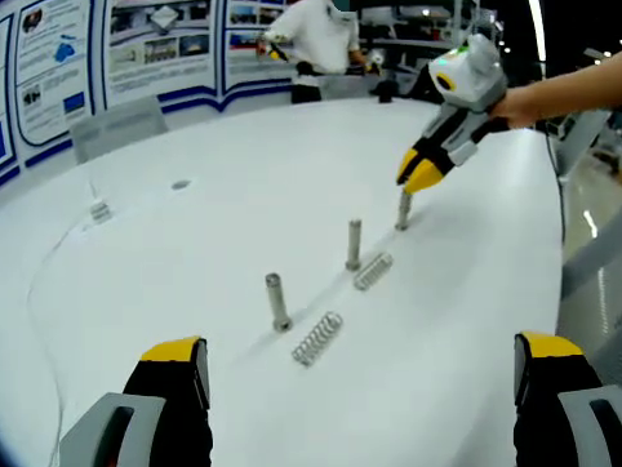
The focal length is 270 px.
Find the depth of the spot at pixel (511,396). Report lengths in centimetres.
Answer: Its depth is about 14.4 centimetres.
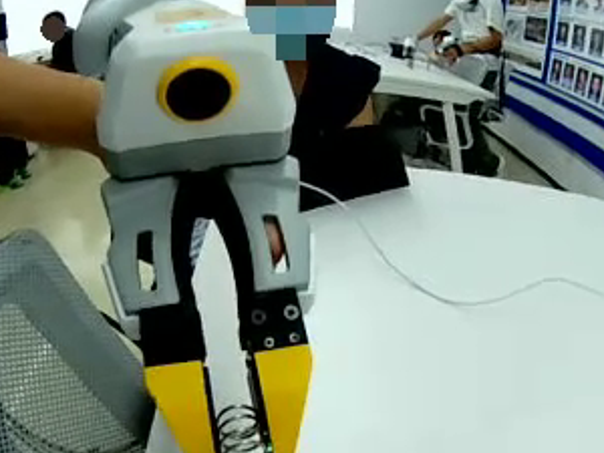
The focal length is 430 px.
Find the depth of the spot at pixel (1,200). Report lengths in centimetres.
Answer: Its depth is about 252.5 centimetres.
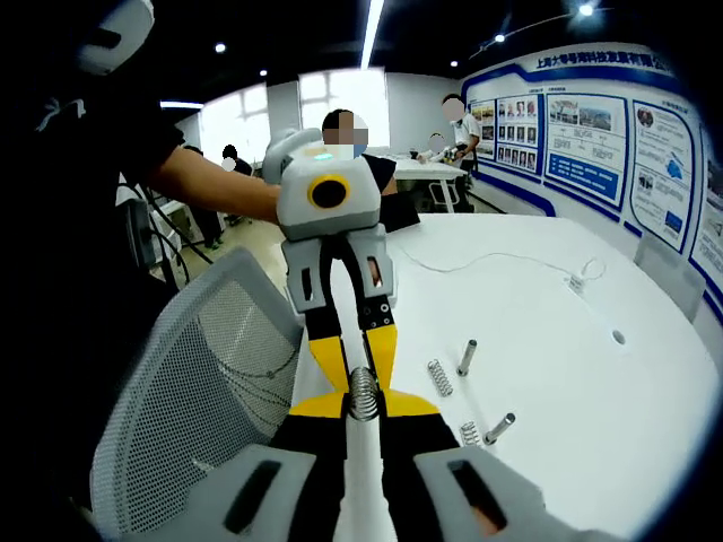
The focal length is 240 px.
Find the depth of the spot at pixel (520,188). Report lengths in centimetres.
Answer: Its depth is about 261.3 centimetres.
